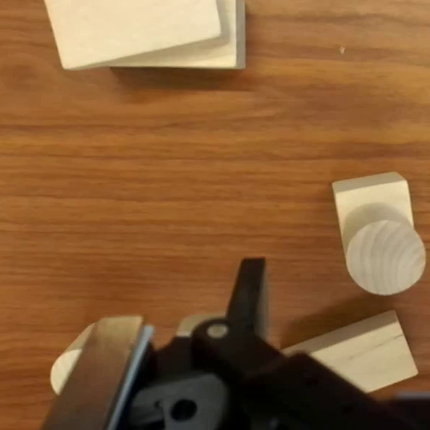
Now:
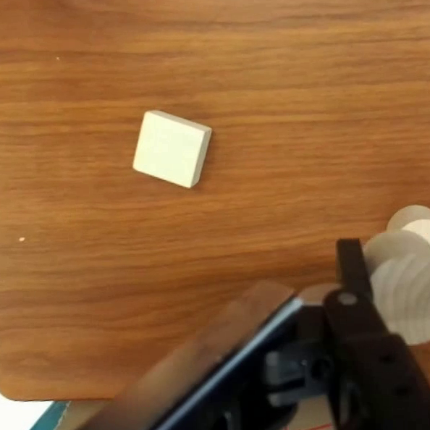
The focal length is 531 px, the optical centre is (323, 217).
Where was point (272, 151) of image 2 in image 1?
out of view
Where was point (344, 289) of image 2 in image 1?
on the gripper
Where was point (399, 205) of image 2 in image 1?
[93, 319]
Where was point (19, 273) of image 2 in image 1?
out of view
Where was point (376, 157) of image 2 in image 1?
[65, 270]
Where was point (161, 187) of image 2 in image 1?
out of view
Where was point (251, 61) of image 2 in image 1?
out of view
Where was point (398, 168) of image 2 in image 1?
[88, 283]
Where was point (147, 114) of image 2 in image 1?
out of view
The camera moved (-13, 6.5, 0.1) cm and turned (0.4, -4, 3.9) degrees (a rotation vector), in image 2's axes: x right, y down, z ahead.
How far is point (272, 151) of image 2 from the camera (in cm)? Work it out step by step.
Match in image 1: out of view, so can't triangulate
Depth by eye ≈ 26.6 cm
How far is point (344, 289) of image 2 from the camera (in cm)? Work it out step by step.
Match in image 1: it moves with the camera, so can't triangulate
Depth by eye ≈ 13.0 cm
